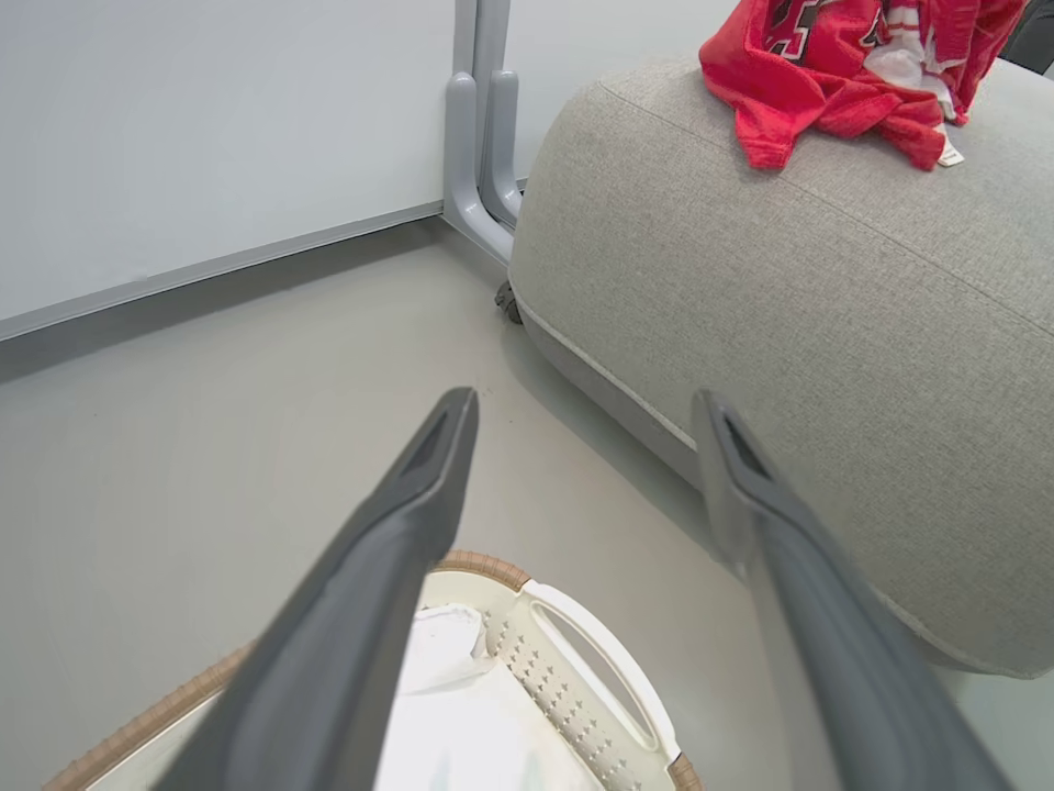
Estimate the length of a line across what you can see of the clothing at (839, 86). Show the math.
True span: about 18.7 cm
Edge pixels: (706, 86), (978, 86)
Span in pixels = 978 - 706 = 272 px
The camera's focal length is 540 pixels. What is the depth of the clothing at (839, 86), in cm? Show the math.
Distance from the camera = focal length * true span / span in pixels = 540 * 18.7 / 272 = 37.1 cm
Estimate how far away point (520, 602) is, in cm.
31.2
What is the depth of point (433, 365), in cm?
61.2
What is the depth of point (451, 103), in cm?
62.8
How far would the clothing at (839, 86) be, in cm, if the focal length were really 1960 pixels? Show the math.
Distance from the camera = focal length * true span / span in pixels = 1960 * 18.7 / 272 = 134.8 cm
